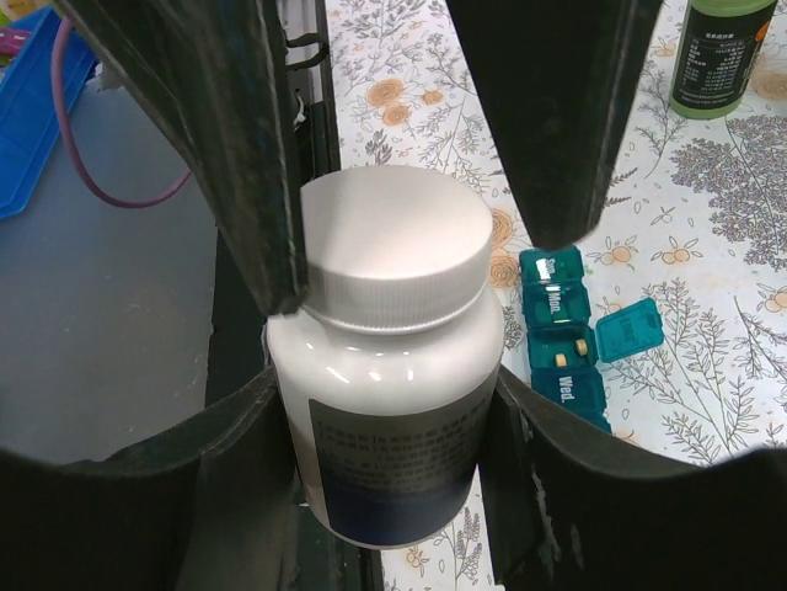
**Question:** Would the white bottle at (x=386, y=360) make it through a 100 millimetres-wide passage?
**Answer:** Yes

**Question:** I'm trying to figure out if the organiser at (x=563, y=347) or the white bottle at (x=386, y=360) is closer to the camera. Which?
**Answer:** The white bottle

